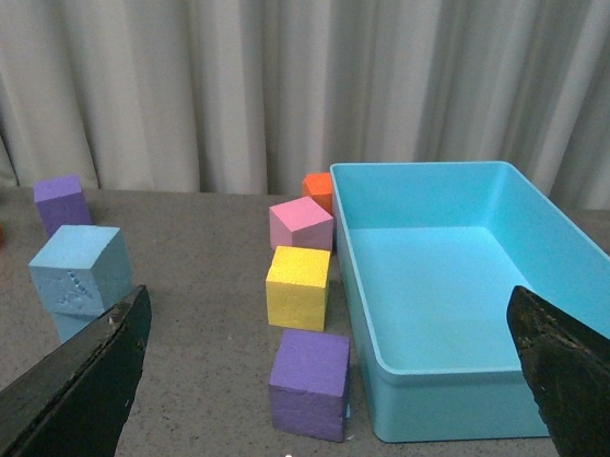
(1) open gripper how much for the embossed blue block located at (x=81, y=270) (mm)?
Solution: The embossed blue block located at (x=81, y=270) is approximately 96 mm in width.
